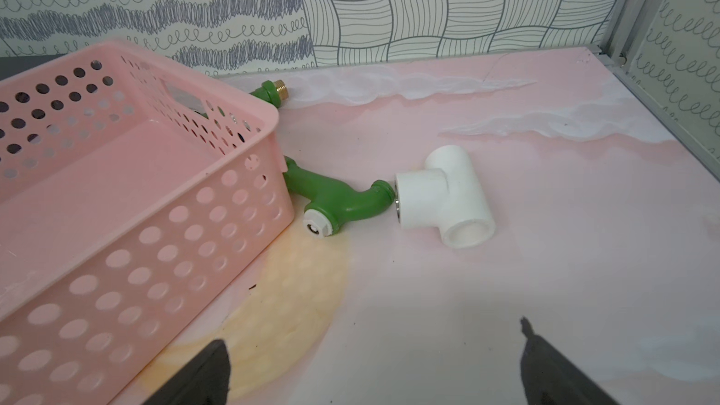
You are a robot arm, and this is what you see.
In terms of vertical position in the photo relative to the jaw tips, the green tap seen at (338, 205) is further up.
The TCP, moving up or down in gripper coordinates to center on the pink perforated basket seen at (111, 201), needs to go 51 mm down.
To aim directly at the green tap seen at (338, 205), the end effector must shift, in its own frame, down.
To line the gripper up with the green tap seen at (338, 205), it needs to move 26 mm left.
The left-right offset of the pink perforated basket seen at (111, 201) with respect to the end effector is 236 mm left.
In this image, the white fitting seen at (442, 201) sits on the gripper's right.
